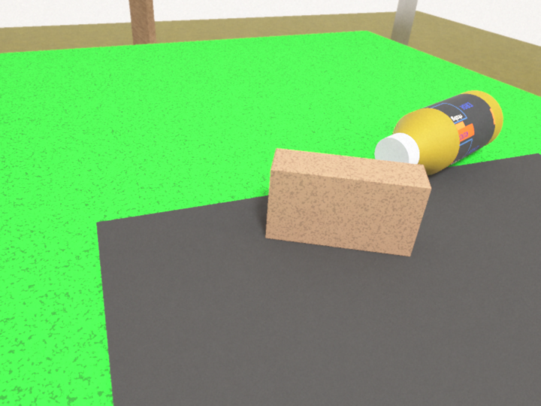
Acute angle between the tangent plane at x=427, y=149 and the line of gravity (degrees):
21
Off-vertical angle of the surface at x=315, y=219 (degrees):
0
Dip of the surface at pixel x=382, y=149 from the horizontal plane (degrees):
90
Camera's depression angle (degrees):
34
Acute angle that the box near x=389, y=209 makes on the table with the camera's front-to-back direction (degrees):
85
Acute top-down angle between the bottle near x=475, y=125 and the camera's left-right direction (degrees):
41
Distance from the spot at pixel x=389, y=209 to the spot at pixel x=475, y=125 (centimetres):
14.8
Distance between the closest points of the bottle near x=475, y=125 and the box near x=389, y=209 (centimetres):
4.5
